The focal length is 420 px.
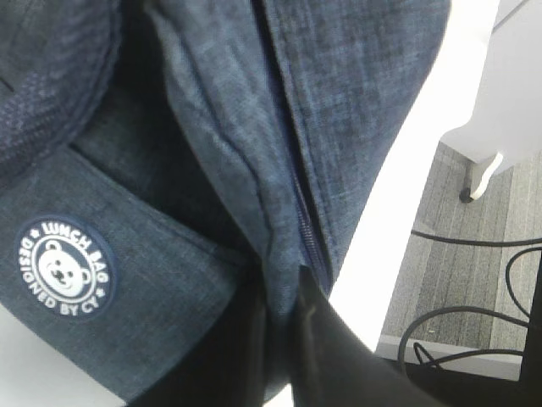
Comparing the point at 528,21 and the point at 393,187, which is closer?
the point at 393,187

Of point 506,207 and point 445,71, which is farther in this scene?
point 506,207

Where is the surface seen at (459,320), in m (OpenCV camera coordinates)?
(0.568, 0.393, 1.269)

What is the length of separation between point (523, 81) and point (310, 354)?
1.39 meters

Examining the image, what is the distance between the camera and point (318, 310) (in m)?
0.09

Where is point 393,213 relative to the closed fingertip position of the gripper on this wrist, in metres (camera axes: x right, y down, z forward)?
(0.087, -0.015, 0.184)

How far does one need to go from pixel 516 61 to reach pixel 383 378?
1.34m

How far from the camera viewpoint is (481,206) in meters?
1.54

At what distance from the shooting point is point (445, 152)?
1.59 m

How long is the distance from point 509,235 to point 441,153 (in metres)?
0.38

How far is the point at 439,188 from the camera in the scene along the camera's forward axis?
4.930 feet

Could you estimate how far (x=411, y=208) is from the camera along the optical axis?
31.5 centimetres

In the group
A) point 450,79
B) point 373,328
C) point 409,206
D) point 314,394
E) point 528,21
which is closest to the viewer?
point 314,394

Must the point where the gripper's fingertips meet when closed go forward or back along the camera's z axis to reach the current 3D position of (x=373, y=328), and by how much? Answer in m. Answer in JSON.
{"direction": "forward", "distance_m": 0.136}

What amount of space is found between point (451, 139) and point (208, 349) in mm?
1588

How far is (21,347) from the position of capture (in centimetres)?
17.9

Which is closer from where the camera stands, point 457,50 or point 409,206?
point 409,206

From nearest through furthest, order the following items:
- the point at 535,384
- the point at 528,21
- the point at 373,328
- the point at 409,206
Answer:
1. the point at 373,328
2. the point at 409,206
3. the point at 535,384
4. the point at 528,21

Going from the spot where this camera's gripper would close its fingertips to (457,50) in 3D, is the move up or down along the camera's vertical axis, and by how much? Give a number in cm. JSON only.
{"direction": "up", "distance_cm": 17.8}

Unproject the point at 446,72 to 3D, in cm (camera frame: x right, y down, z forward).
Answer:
(17.3, -11.5, 41.4)

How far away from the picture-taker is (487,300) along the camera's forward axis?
1.34 meters

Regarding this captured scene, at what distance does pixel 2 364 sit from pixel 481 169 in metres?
1.61

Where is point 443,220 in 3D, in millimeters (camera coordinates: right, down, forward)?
(590, 104, 1437)

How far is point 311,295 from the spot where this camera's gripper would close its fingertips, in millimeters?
21

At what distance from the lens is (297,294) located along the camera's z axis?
0.328 ft

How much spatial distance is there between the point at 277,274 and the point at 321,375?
3.4 cm

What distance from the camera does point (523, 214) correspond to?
1.61m
